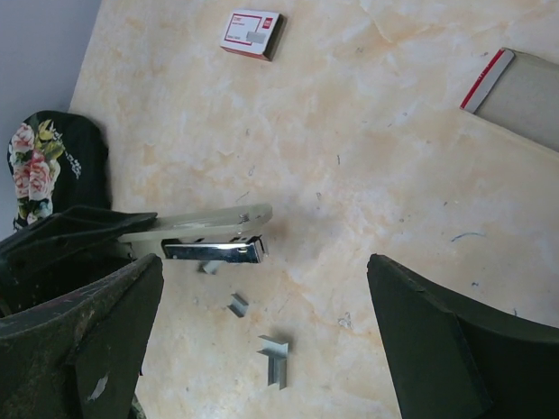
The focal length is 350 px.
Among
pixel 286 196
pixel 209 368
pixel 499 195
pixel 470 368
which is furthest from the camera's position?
pixel 209 368

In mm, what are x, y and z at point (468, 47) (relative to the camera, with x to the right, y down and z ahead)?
(115, -99, 214)

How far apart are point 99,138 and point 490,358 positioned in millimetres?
574

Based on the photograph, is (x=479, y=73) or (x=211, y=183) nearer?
(x=479, y=73)

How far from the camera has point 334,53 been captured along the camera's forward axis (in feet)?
0.912

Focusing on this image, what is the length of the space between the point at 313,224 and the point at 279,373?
11.9 centimetres

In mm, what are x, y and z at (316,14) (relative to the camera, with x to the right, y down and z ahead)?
(31, -162, 293)

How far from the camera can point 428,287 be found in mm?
104

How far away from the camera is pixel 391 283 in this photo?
0.402ft

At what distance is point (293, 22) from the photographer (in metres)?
0.309

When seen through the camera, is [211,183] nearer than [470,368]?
No

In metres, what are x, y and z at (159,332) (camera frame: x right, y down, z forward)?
(-0.136, 0.139, 0.396)

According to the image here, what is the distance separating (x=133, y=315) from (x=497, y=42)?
23.6cm

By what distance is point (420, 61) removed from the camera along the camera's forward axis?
0.233 metres

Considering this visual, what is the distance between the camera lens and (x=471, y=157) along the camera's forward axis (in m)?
0.208

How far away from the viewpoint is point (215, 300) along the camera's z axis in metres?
0.339

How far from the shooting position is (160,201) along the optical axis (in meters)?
0.420

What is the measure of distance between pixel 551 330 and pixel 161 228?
26.2cm

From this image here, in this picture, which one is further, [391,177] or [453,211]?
[391,177]

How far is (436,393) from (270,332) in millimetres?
216

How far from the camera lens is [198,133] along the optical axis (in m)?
0.382

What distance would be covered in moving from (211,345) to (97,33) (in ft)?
1.839

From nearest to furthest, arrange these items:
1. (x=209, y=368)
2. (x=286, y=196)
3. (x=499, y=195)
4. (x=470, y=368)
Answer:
(x=470, y=368), (x=499, y=195), (x=286, y=196), (x=209, y=368)
